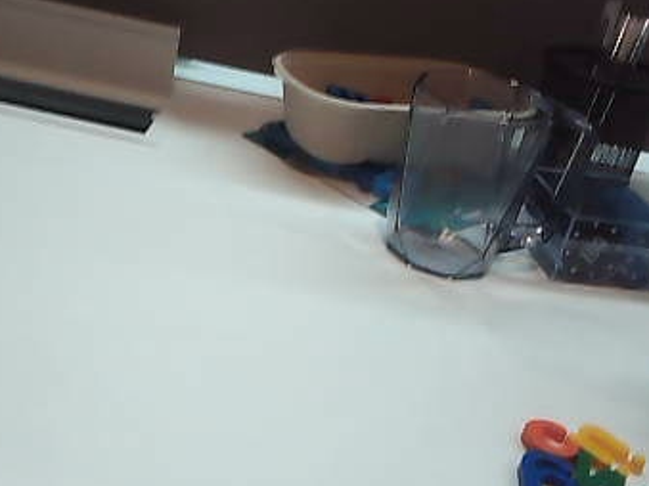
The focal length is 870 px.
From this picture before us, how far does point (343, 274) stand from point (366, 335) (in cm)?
6.1

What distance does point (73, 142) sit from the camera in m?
0.579

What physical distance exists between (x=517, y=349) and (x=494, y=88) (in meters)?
0.167

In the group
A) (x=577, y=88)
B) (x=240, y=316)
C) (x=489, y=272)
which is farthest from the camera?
(x=577, y=88)

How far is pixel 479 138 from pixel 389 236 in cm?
8.9

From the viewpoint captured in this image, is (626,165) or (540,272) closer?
(540,272)

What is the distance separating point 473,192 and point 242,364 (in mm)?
176

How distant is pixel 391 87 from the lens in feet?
2.240

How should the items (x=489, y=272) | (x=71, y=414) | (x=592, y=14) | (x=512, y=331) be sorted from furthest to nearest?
(x=592, y=14), (x=489, y=272), (x=512, y=331), (x=71, y=414)

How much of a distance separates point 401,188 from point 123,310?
18.6cm

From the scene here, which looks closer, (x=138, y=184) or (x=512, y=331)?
(x=512, y=331)

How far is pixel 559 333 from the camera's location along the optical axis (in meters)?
0.495

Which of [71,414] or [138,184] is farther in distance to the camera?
[138,184]

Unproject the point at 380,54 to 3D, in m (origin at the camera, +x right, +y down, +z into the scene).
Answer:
(0.044, -0.151, 0.704)

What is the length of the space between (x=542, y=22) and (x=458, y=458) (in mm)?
413

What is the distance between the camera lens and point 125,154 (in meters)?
0.581

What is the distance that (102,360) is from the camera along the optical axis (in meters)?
0.382

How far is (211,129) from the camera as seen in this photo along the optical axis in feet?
2.144

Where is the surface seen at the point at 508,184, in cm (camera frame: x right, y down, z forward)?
(10.1, -3.3, 49.8)

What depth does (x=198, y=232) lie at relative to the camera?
0.507 metres

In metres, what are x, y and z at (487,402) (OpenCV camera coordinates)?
(0.076, 0.075, 0.422)

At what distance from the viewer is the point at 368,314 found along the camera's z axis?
1.539 feet

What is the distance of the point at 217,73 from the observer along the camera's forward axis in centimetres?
74.8
